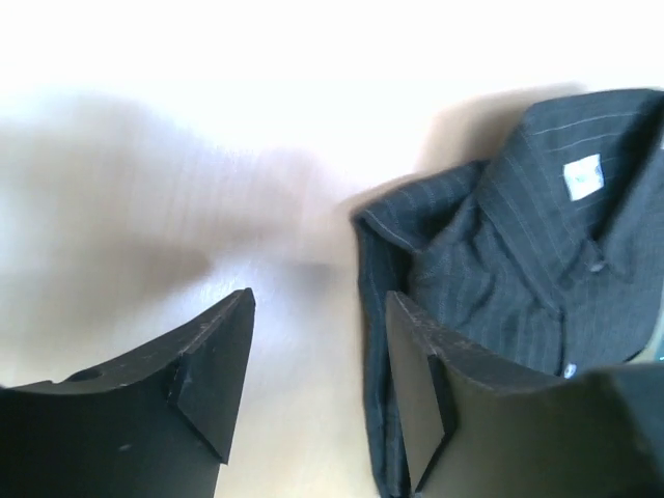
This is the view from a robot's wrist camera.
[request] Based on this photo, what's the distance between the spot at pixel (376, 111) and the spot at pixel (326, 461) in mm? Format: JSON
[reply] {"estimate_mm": 200}
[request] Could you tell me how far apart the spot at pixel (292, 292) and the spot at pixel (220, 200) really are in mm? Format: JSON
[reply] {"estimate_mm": 57}
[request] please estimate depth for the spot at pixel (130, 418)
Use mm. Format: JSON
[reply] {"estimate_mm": 71}
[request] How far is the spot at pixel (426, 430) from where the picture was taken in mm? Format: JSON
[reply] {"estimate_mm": 105}
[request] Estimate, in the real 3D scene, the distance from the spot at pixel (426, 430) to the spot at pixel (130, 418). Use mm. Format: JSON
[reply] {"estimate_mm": 71}
